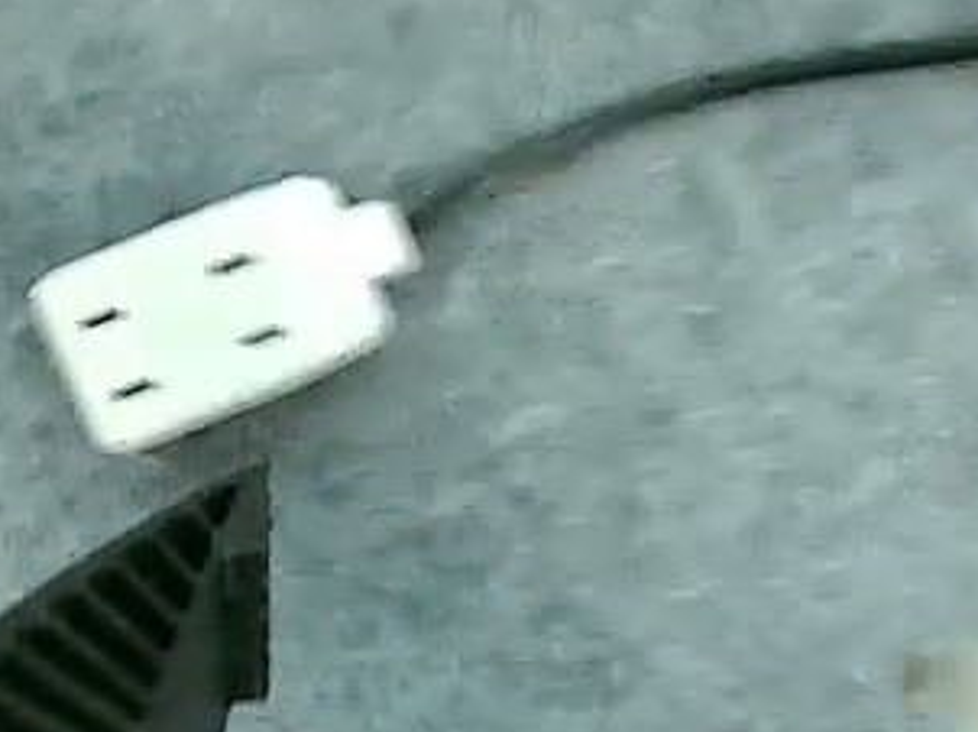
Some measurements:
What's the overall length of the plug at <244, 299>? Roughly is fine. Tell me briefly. End to end, the plug at <244, 299> spans about 6 cm.
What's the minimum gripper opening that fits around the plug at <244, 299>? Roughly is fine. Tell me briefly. For the plug at <244, 299>, the width is 3 cm.
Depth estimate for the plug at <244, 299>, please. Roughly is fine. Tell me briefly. The depth of the plug at <244, 299> is 22 cm.
